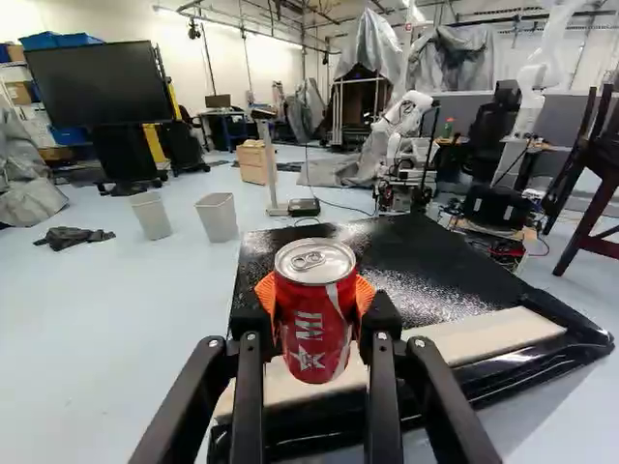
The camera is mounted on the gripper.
How far should the jaws open to grab the red can at x=308, y=256? Report lengths in millimeters. A rough figure will do.
Answer:
48 mm
The dark cloth at x=63, y=237 is how far from the red can at x=308, y=256? Report lengths in millimeters. A rough figure will do.
Answer:
3089 mm
nearer the camera? the red can at x=308, y=256 or the dark cloth at x=63, y=237
Answer:
the red can
How long is the red can at x=308, y=256 please? Report lengths in millimeters. A rough figure will do.
Answer:
116 mm
